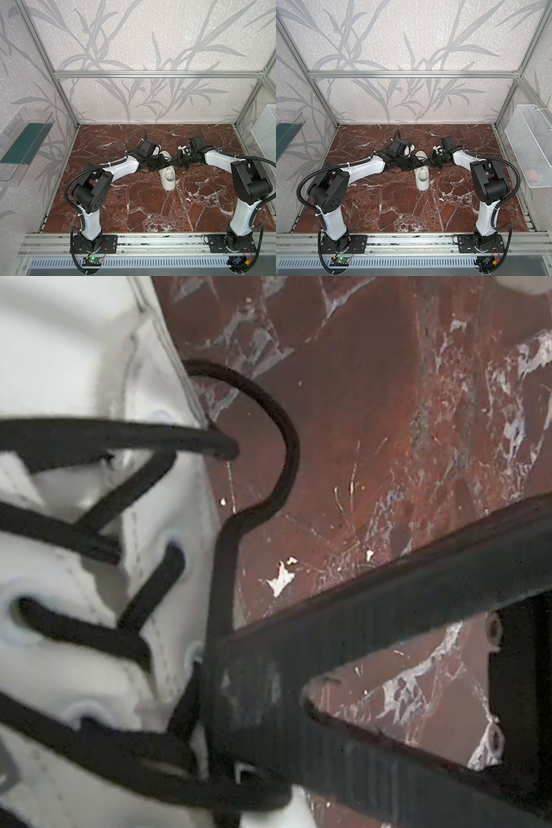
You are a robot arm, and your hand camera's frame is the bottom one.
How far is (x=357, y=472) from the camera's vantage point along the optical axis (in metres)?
0.25

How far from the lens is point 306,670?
102 millimetres

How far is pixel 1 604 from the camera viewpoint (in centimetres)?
9.5

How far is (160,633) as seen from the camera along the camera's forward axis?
108 millimetres

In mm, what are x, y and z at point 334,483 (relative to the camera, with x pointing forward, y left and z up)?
(240, -21, 24)

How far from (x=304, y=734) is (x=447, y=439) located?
222mm

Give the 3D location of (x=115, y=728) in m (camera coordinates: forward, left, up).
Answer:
(0.100, 0.025, -0.025)

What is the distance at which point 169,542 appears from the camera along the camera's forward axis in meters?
0.11

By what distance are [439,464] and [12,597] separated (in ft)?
0.76

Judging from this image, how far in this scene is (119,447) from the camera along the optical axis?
106 mm

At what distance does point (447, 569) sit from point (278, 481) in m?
0.12

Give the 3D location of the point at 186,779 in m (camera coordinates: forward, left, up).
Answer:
(0.101, 0.014, -0.033)

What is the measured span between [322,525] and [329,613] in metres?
0.14

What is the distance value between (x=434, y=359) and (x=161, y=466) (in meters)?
0.20

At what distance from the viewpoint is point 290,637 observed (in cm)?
10.2

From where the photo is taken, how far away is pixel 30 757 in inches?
3.86

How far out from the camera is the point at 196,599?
116 mm

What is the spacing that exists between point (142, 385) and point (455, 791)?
0.260 feet
